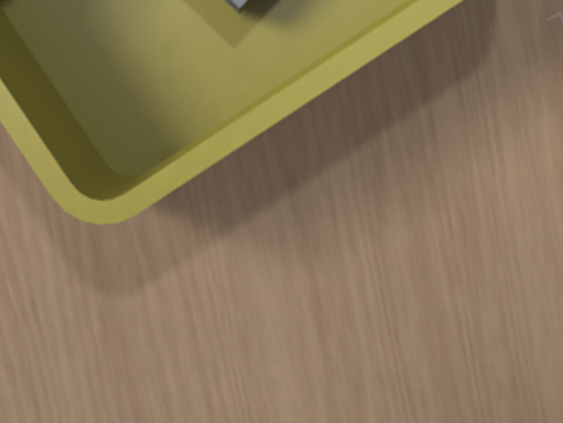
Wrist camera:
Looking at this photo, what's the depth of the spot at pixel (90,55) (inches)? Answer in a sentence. Measured from the camera, the spot at pixel (90,55) is 9.3 inches away.
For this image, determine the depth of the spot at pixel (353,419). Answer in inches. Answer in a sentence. From the viewpoint of this photo, the spot at pixel (353,419) is 10.2 inches away.
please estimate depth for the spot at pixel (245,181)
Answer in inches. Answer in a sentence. From where the picture was taken, the spot at pixel (245,181) is about 9.7 inches away.
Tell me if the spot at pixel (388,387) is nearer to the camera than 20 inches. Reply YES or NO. YES
